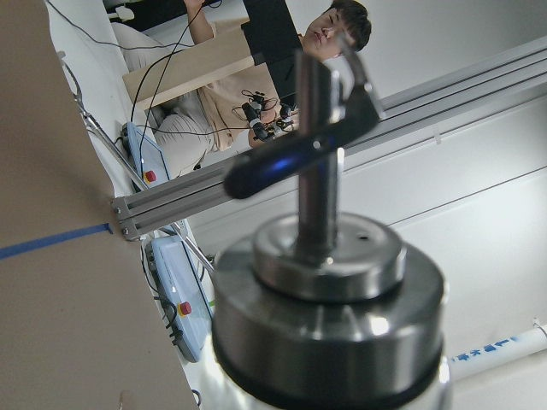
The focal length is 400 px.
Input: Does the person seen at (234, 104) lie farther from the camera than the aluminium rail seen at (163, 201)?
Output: Yes
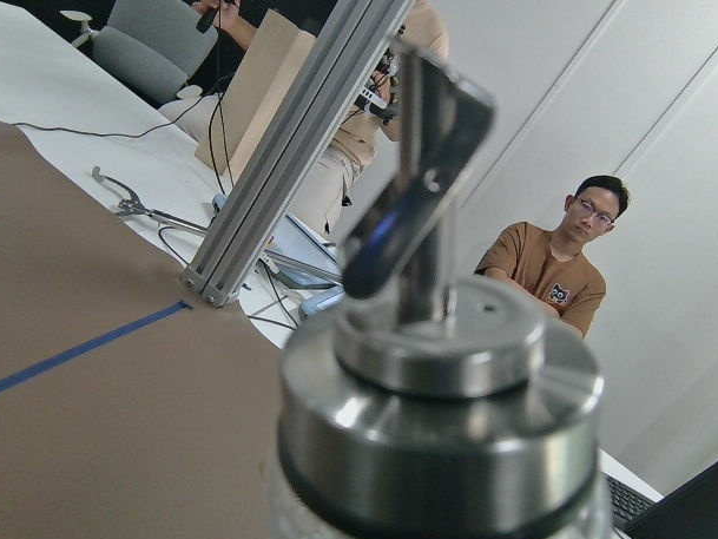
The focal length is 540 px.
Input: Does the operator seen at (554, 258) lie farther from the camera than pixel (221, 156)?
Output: Yes
